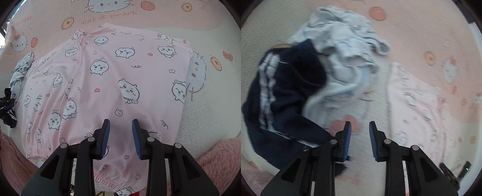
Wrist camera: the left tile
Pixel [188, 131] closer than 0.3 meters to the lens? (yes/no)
Yes
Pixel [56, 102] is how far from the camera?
About 16.0 centimeters
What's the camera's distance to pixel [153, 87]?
About 15.1 centimeters
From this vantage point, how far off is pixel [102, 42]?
About 20.9 centimeters
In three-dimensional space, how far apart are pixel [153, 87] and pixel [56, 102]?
About 19.3 centimeters
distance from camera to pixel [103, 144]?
About 7.7 centimeters
